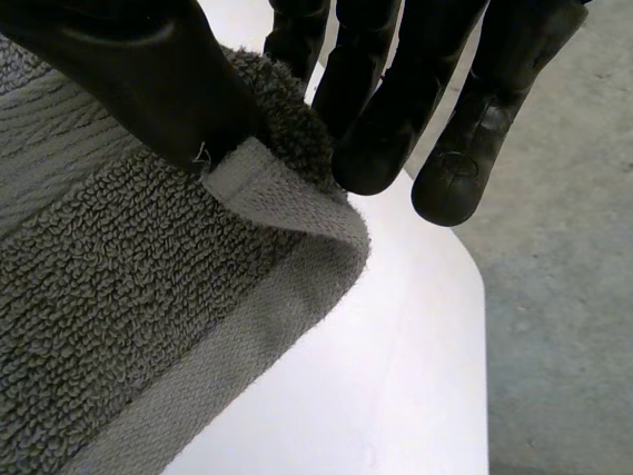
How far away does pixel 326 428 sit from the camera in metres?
0.234

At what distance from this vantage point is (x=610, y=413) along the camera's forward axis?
64.8 cm

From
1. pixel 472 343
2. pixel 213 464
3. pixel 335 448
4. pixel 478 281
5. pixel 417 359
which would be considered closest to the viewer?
pixel 213 464

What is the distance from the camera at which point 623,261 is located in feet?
1.802

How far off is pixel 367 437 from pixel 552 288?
1.464 feet

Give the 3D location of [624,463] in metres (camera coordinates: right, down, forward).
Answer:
(0.466, 0.342, 0.676)

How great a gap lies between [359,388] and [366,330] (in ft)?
0.152

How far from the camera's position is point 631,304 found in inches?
22.40

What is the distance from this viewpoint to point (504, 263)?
0.600 metres

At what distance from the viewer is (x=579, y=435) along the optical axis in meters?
0.681

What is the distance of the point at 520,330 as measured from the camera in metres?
0.638

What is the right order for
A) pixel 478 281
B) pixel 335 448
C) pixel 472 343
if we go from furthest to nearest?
pixel 478 281
pixel 472 343
pixel 335 448

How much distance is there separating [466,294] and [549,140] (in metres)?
0.206

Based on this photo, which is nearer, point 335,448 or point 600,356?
point 335,448

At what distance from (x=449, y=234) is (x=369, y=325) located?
31.0 cm

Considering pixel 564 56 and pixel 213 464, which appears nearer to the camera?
pixel 213 464

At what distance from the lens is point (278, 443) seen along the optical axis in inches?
8.10

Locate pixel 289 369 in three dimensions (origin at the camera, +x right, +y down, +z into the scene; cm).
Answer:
(-1.4, 7.0, 23.4)

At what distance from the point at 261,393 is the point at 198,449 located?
4.4 cm

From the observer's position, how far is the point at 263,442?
7.86 inches

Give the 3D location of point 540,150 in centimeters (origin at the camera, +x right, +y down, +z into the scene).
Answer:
(26.7, -10.4, 52.4)

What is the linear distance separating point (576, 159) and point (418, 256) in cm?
23.9

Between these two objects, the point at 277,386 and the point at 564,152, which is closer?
the point at 277,386
